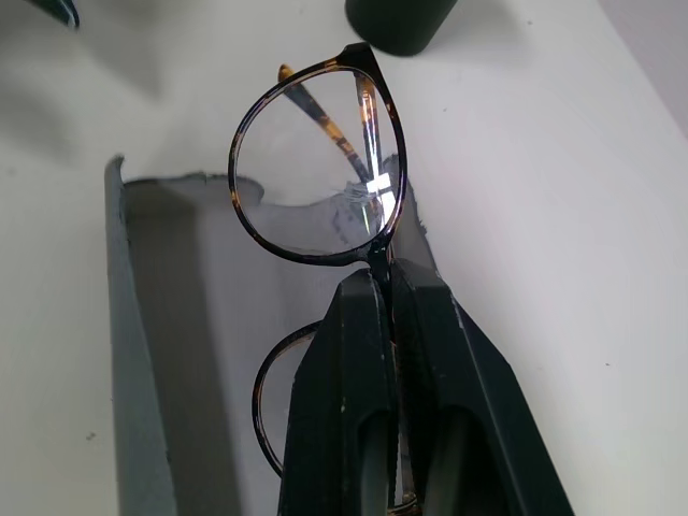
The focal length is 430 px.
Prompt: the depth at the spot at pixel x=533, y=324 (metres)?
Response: 0.220 m

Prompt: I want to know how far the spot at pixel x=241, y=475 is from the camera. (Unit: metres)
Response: 0.144 m

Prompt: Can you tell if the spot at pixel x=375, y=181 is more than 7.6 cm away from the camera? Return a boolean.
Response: true

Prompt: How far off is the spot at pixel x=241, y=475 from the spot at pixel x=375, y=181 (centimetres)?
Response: 10.8 cm

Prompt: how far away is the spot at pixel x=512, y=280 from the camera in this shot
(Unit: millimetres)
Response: 226 mm

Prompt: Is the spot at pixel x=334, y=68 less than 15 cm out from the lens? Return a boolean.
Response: true

